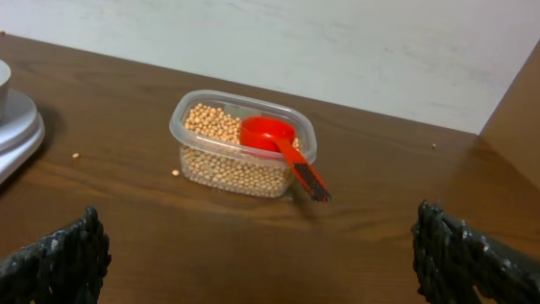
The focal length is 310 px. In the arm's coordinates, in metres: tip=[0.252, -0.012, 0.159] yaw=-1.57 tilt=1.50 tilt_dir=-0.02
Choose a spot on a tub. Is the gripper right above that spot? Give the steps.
Tub: pixel (184, 131)
Going straight down, the gripper lands: below the picture
Error right in the picture ≈ -0.054 m
Error up in the picture ≈ 0.204 m
Picture right, in the arm's axes = (cos(yaw), sin(yaw)) = (cos(-1.57), sin(-1.57)) = (0.001, -1.000)
Picture up, in the arm's axes = (-sin(yaw), cos(yaw)) = (1.000, 0.001)
Move = error right * picture right + error up * picture up = -0.054 * (0.001, -1.000) + 0.204 * (1.000, 0.001) = (0.204, 0.054) m
Goal = tip + move = (0.252, -0.012) + (0.204, 0.054) = (0.456, 0.042) m
Length of the move = sqrt(0.204^2 + 0.054^2) = 0.211 m
Lined up (within 0.02 m)? 0.211 >= 0.02, so no
